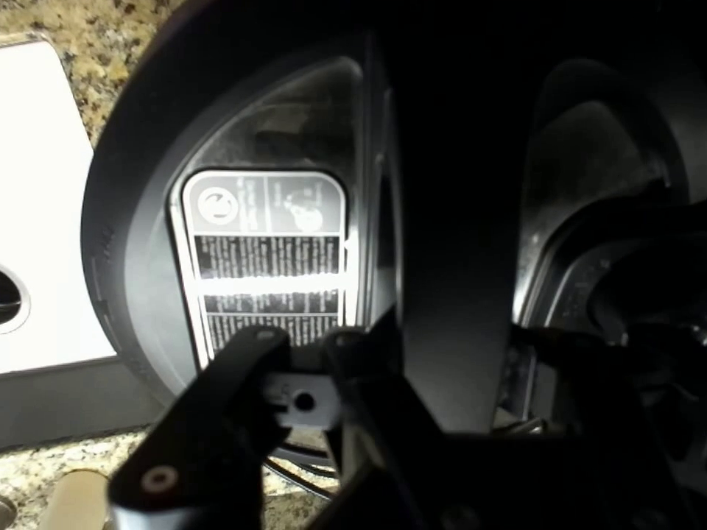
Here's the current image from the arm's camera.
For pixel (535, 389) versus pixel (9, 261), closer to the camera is pixel (535, 389).
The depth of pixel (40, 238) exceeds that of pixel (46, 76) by three inches.
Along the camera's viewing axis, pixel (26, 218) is twenty-four inches out.
